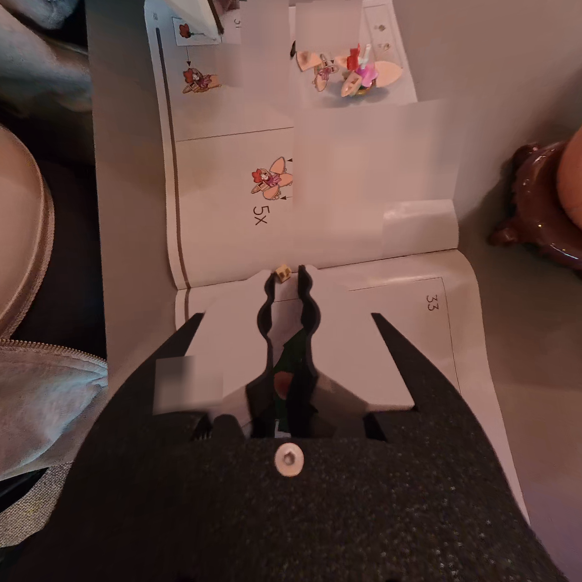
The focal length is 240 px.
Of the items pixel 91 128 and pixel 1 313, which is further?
pixel 91 128

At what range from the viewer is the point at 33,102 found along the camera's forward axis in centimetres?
22.2

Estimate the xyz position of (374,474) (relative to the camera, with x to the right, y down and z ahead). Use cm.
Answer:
(1.6, 3.6, 4.7)

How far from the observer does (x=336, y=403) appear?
67 mm

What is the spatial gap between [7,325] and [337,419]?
22.9 cm

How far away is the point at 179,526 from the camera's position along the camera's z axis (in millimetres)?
41

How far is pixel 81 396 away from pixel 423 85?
35.5 centimetres

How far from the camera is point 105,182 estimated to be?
0.512 feet

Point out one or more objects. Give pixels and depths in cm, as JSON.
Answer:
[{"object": "manual", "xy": [226, 239], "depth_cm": 15.1}, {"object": "part-built flower", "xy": [356, 75], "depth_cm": 15.7}]

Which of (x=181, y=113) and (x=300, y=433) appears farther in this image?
(x=181, y=113)

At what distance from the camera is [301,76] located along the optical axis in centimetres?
17.1

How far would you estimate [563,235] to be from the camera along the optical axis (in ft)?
0.432

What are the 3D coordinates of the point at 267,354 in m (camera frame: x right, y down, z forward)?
(-0.007, 0.020, 0.077)

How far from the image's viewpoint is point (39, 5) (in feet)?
0.573

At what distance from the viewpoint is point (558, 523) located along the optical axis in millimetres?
133

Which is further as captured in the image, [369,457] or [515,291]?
[515,291]

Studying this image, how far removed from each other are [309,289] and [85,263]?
209 mm

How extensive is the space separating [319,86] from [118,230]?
16.6 cm
